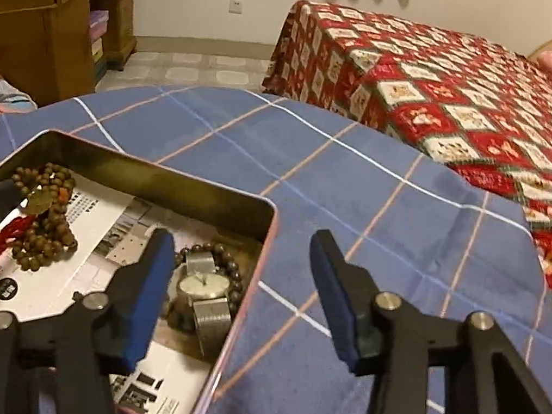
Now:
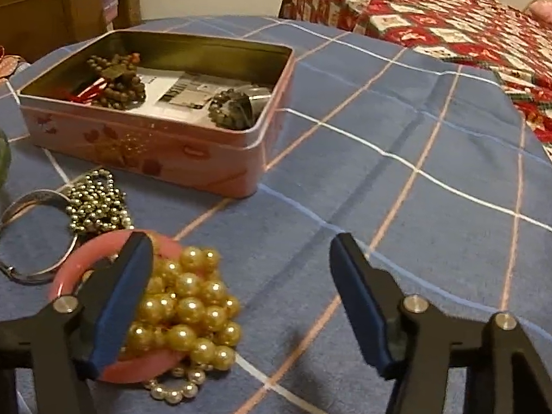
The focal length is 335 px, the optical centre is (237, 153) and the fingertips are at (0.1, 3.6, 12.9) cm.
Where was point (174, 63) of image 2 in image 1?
[122, 178]
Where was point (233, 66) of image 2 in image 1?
[199, 195]
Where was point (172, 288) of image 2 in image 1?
out of view
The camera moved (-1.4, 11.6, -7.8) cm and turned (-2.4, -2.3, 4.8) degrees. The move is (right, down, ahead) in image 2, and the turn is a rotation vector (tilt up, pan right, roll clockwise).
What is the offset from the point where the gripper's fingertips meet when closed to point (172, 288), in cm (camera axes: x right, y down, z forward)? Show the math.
Match in image 1: out of view, so can't triangulate
Estimated depth ≈ 12.3 cm
Right of the camera ≈ -2.6 cm
Down from the camera ≈ 5.3 cm
Offset = (right, down, depth) − fingertips = (-2.6, 5.3, 12.3) − (0.1, 3.6, 12.9) = (-2.7, 1.7, -0.6) cm
If I closed now, would that point be between the fingertips? maybe
